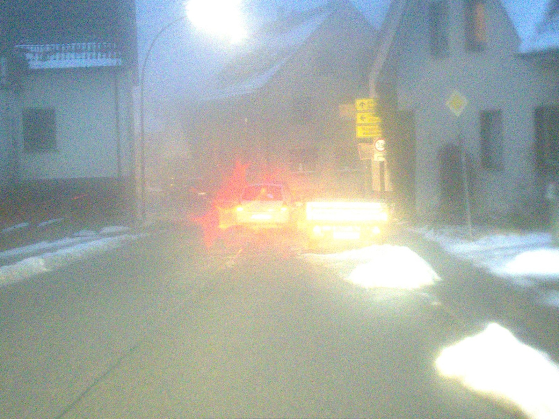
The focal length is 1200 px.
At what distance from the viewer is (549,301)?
14.3 m

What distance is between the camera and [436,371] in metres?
9.51

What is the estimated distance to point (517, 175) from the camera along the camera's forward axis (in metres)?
29.2

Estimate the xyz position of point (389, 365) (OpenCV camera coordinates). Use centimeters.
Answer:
(90, 127, 983)

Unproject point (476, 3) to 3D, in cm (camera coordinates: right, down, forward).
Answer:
(506, -525, 3079)

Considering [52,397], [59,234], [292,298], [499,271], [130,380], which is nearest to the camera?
[52,397]

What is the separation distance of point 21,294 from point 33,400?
7.89m

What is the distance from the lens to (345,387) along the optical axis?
8790 mm

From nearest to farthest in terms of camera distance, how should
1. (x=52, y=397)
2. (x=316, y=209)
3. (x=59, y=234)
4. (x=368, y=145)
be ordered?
1. (x=52, y=397)
2. (x=316, y=209)
3. (x=59, y=234)
4. (x=368, y=145)

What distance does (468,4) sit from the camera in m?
31.0

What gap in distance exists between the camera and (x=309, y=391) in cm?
852

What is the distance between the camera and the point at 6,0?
3472 cm

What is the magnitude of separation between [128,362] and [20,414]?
215cm

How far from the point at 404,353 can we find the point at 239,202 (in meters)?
23.5

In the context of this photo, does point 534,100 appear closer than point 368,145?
Yes

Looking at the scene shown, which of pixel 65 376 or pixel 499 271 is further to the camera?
pixel 499 271

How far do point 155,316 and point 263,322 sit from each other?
154 cm

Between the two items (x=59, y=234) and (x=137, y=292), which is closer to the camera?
(x=137, y=292)

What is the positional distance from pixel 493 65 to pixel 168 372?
2211cm

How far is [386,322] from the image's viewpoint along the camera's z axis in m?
12.8

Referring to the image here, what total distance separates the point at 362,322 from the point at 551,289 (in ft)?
11.9

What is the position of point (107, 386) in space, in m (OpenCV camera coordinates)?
(-1.27, 1.30, 8.80)

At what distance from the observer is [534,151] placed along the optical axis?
28.4 m
